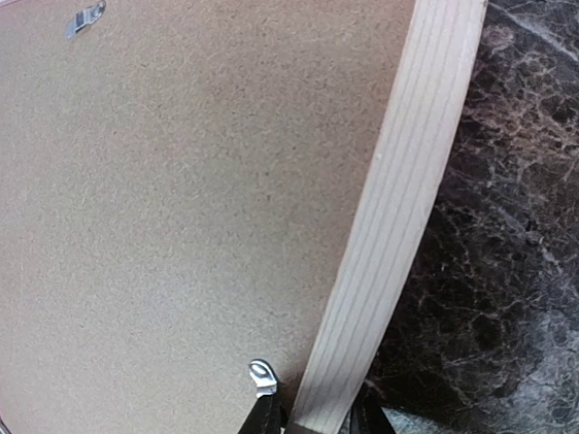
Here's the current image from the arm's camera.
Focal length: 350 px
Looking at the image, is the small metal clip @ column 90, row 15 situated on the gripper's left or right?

left

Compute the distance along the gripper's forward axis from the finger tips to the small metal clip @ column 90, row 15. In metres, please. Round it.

0.07 m

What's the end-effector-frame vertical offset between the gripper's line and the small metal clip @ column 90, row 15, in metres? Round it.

up: 0.12 m

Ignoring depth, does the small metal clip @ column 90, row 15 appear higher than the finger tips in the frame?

yes

